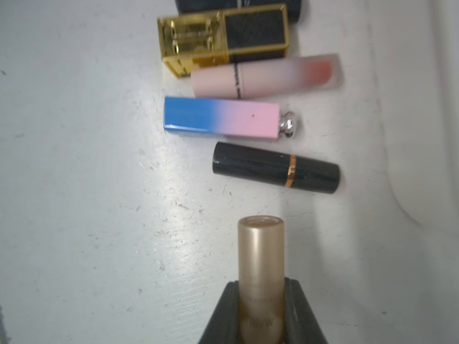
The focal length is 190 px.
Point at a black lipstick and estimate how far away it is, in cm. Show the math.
Location: (275, 168)
Edge pixels: (213, 156), (340, 180)
Size in the image = sqrt((340 - 213)^2 + (180 - 156)^2) = 129 px
True size: about 8.1 cm
Distance = focal length * true size / size in the image = 190 * 8.1 / 129 = 11.9 cm
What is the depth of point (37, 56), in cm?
13.3
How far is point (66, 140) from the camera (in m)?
0.14
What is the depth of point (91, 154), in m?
0.14
